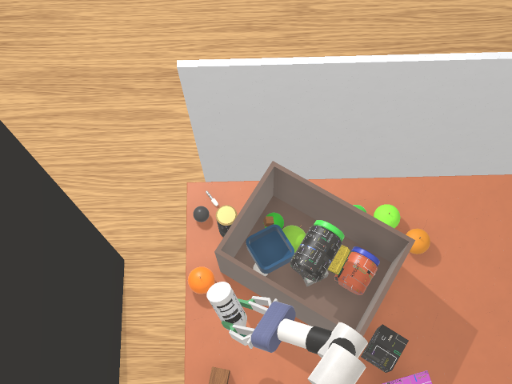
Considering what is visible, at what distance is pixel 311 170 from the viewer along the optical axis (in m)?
2.448

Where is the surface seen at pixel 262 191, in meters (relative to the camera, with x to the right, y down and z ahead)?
(0.017, -0.001, 1.603)

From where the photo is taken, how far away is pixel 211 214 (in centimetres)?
176.1

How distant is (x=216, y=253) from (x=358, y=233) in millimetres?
379

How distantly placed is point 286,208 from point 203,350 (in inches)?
16.86

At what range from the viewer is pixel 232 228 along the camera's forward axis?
152.0 centimetres

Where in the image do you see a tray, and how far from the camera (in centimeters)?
[270,249], 165.4 centimeters

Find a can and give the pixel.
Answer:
(225, 218)

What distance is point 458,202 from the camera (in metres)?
1.764

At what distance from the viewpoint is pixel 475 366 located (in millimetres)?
1625

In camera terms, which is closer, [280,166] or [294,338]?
[294,338]

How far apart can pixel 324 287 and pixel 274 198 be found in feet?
0.900

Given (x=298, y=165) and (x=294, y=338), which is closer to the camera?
(x=294, y=338)

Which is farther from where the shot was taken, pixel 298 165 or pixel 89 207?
pixel 89 207

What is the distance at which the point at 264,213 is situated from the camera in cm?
175.8

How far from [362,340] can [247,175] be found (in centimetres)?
127.5

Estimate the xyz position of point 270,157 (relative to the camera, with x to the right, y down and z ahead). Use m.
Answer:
(0.052, -0.123, 2.319)

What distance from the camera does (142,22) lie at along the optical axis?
3.048 m

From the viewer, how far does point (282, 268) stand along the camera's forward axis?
1708 mm
